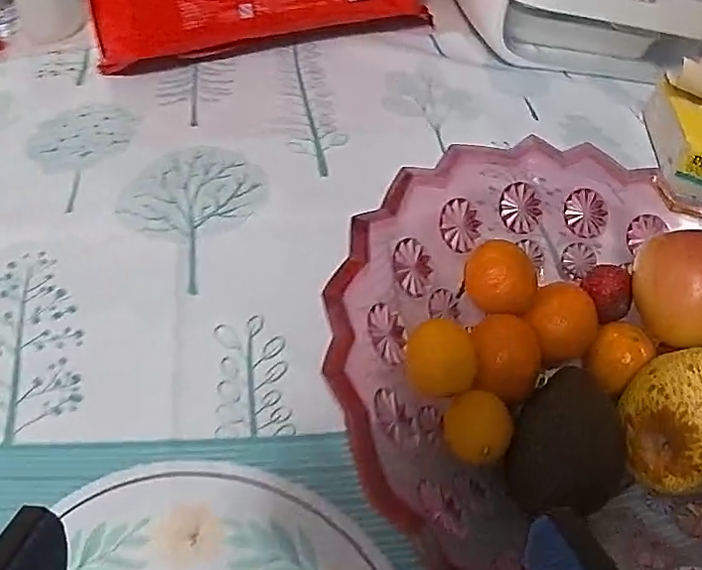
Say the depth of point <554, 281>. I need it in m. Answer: It's roughly 0.34 meters from the lens.
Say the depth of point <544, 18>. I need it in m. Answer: It's roughly 0.48 meters from the lens.
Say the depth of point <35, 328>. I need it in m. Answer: It's roughly 0.31 meters from the lens.
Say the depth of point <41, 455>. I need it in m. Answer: It's roughly 0.27 meters from the lens.
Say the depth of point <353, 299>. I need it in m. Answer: It's roughly 0.26 meters from the lens.
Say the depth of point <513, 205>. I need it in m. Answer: It's roughly 0.34 meters from the lens.
